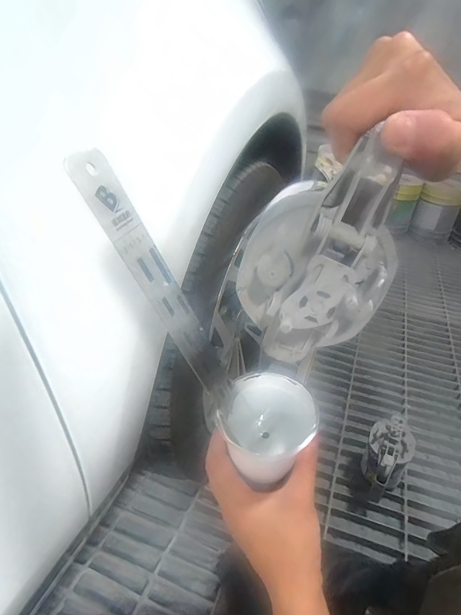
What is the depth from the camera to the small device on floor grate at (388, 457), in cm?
87.2
